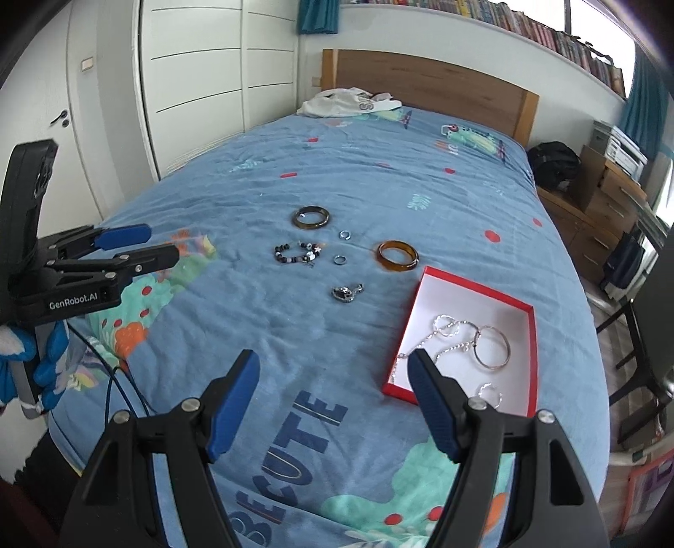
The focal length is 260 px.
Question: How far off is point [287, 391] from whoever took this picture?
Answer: 28.8 cm

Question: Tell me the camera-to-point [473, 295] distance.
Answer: 37.4 cm

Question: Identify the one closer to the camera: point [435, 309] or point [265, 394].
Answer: Point [265, 394]

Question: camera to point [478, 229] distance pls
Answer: 54.2 cm

